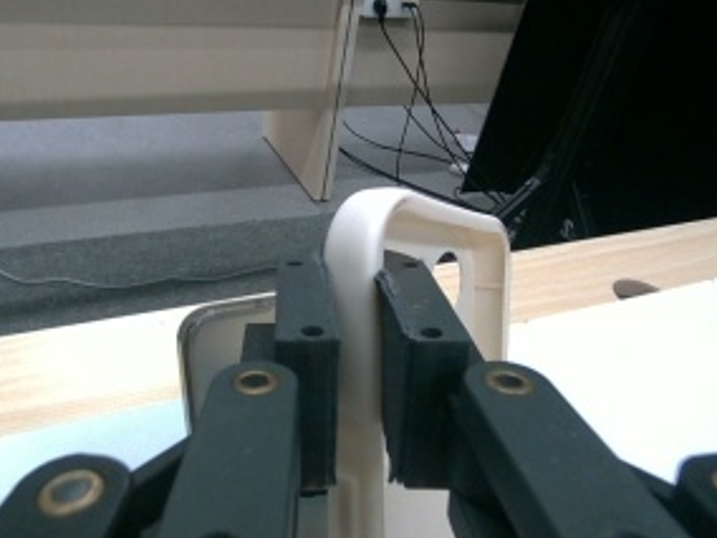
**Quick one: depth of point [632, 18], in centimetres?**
123.4

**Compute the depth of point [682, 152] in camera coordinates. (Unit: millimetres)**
1242

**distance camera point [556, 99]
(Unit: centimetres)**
141.7

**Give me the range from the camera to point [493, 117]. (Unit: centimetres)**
149.0

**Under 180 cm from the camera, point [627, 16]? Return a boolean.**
true

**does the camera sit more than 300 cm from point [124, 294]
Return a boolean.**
false

